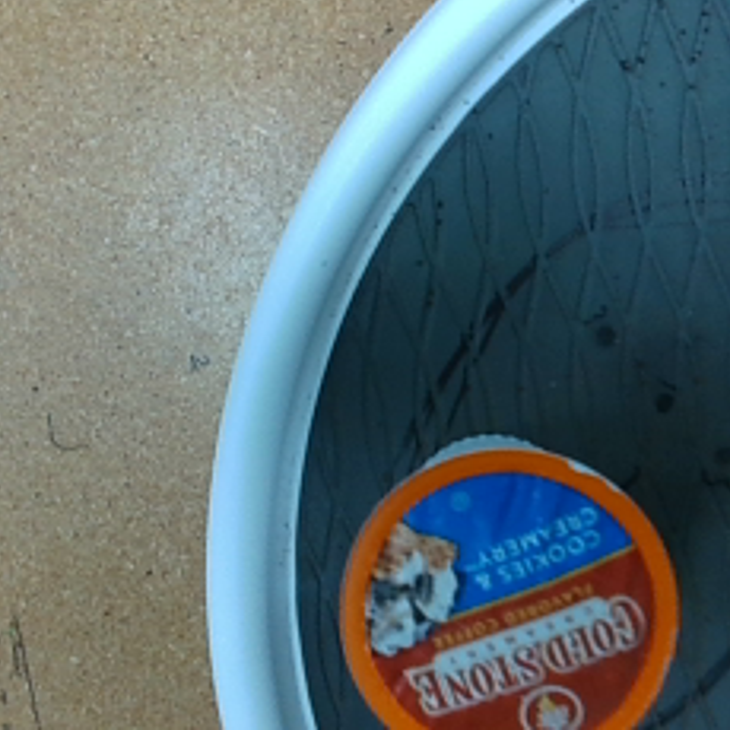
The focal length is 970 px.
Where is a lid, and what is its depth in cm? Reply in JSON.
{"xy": [509, 595], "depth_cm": 14.4}
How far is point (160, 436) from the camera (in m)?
0.374
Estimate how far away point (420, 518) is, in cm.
14.4
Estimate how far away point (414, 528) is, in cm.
14.4
